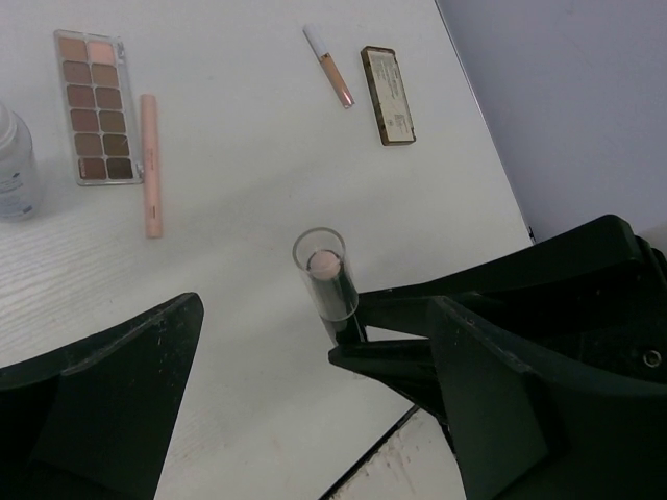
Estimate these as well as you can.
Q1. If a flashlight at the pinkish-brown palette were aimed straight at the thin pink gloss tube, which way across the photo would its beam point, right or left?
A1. right

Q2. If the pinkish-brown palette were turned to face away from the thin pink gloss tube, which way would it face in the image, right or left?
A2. left

